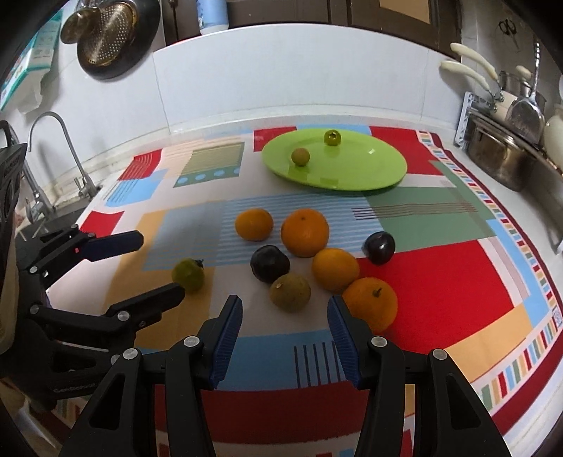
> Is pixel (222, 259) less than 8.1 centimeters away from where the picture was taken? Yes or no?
No
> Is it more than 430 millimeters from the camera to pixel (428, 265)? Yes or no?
No
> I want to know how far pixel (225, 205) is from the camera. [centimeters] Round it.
25 centimeters
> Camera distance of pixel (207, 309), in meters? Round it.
0.16 meters
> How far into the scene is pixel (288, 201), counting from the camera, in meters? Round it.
0.25 meters
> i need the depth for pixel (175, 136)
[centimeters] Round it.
39 centimeters
